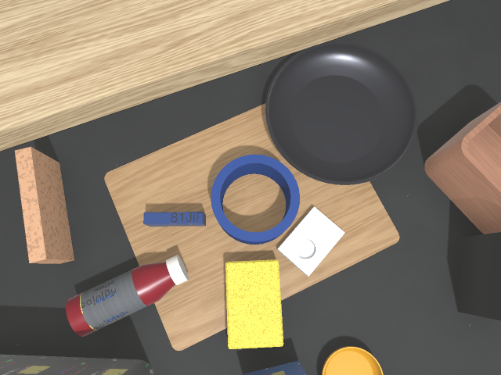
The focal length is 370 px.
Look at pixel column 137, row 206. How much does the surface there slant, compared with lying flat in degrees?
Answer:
0
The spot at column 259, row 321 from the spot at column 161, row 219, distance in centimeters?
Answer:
15.3
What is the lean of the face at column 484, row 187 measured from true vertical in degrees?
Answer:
0
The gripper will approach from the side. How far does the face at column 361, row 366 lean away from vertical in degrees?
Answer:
90
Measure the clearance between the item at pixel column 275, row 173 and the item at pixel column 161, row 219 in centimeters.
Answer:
1.1
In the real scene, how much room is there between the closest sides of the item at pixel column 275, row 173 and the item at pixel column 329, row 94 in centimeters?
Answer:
1.3
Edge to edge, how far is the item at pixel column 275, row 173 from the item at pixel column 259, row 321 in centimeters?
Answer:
1.9
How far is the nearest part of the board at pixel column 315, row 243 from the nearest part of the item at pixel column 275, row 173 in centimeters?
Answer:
0.7
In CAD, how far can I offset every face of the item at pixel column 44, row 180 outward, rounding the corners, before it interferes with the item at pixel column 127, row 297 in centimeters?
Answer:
4.1
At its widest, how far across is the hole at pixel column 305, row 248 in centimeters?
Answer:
2.3
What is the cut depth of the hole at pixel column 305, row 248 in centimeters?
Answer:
0.5
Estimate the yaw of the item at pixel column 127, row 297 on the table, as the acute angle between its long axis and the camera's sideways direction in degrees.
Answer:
25
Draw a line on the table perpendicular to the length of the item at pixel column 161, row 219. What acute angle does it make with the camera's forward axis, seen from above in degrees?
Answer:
1
